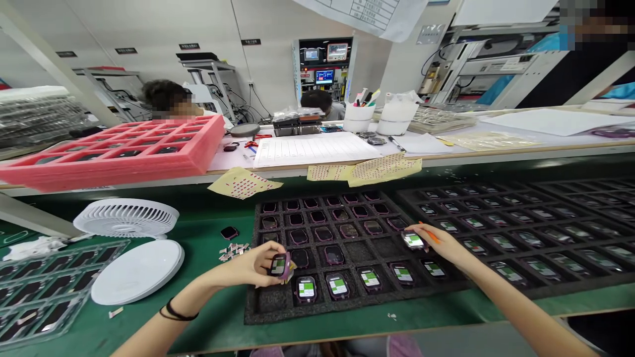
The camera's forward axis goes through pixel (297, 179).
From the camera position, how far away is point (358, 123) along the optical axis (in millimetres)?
523

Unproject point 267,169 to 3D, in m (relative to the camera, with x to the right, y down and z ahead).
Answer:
(-0.069, -0.031, 0.368)

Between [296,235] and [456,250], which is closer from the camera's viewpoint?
[456,250]

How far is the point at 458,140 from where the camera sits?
1.403 ft

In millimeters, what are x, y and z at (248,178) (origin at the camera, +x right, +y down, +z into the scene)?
(-120, -5, 391)

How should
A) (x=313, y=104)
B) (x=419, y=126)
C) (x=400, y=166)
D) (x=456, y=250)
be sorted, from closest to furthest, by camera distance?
(x=456, y=250) < (x=400, y=166) < (x=419, y=126) < (x=313, y=104)

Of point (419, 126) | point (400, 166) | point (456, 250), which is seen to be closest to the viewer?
point (456, 250)

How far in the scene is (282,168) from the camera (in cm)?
36.5

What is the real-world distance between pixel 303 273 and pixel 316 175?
288 mm

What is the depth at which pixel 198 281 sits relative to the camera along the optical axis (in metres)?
0.237

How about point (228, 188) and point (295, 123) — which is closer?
point (228, 188)

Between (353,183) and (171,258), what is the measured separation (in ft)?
1.707

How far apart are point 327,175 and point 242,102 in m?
3.135

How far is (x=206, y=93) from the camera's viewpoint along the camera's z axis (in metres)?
1.865

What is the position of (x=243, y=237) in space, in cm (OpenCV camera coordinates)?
(-15.6, 22.0, 45.6)

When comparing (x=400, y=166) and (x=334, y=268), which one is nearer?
(x=334, y=268)

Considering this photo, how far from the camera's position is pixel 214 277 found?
0.780ft

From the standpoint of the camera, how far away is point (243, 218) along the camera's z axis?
0.530 metres

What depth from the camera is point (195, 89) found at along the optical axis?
73.31 inches

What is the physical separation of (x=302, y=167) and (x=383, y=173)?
0.219 m

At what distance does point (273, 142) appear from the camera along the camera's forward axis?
48.4 cm

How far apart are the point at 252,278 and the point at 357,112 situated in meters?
0.598

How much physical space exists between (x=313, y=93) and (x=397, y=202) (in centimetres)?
88.7
